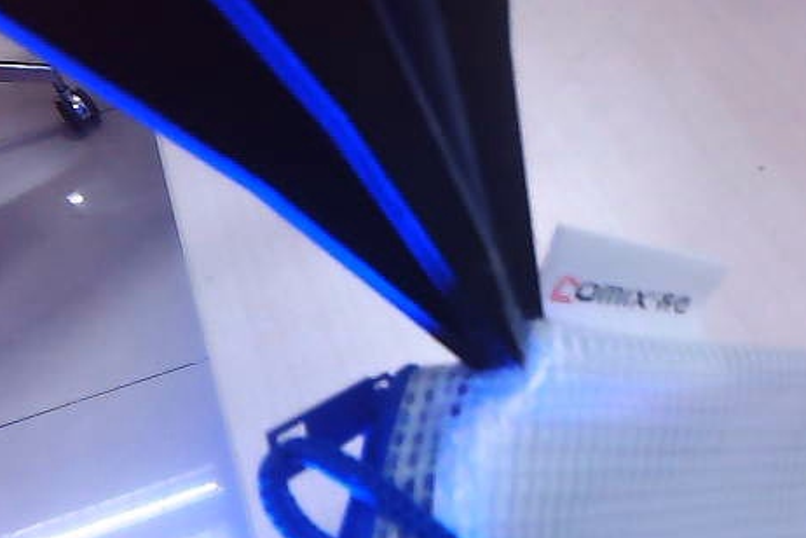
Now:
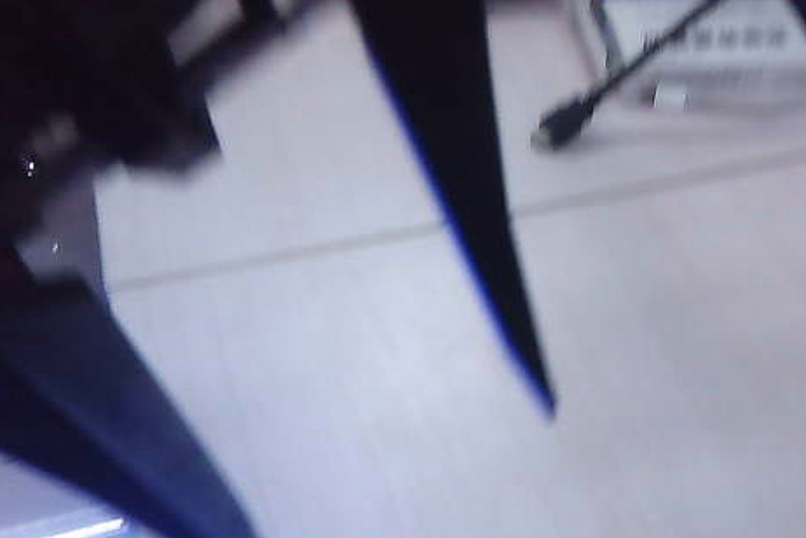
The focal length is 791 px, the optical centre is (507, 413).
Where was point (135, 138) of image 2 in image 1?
moved
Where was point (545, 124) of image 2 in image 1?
out of view
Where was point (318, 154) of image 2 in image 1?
out of view
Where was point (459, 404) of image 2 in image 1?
[604, 115]
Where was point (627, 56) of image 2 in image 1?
out of view
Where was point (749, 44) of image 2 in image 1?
out of view
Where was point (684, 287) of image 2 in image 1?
out of view
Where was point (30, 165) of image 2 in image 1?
out of view
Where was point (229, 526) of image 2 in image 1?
moved
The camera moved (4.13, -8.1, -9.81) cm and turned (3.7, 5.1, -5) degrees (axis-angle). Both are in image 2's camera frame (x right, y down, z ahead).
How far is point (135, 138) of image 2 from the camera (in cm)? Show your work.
Match in image 1: it moved, so can't triangulate
Depth by eye ≈ 13.1 cm
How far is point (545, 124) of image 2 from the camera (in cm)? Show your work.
Match in image 1: out of view, so can't triangulate
Depth by eye ≈ 49.7 cm
